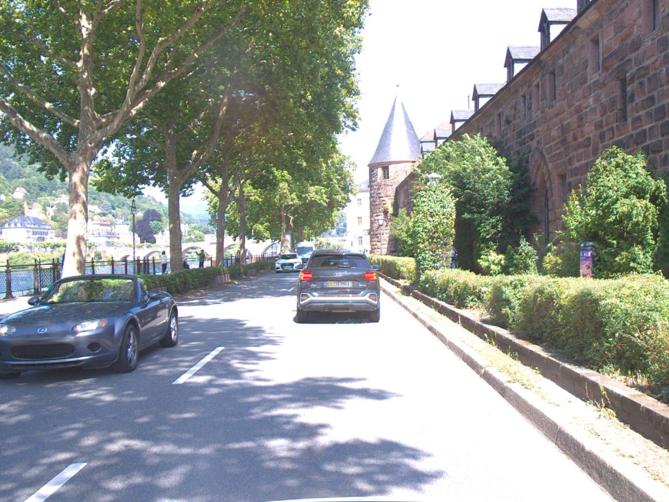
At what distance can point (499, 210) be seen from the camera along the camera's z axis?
29.8 meters

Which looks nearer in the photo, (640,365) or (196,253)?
(640,365)

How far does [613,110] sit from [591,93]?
1.90 meters

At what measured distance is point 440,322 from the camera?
12512mm

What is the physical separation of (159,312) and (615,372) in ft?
21.3

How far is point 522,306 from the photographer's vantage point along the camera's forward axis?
32.8ft

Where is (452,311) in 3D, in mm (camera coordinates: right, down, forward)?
(2402, 1169, 13634)

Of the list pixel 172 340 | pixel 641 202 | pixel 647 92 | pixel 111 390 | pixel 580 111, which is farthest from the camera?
pixel 580 111

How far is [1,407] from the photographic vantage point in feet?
23.3

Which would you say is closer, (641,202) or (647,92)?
(641,202)

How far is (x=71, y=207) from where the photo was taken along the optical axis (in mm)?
21511

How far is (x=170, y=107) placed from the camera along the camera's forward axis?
1301 inches

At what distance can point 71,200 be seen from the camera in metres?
21.5

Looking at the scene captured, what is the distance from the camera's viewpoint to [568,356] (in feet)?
23.6

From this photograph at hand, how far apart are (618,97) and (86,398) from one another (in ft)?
60.4

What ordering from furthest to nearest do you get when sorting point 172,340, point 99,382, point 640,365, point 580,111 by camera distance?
point 580,111 > point 172,340 > point 99,382 > point 640,365

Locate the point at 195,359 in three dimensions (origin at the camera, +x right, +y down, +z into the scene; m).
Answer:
(-1.92, 1.44, 9.47)

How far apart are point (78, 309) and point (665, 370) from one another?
7083mm

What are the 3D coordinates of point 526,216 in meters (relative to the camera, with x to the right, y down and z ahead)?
(8.31, -1.40, 28.93)

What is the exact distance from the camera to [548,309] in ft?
27.5

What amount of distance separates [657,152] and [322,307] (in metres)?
10.7

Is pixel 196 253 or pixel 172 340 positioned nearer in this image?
pixel 172 340

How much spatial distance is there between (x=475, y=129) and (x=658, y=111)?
73.1 feet
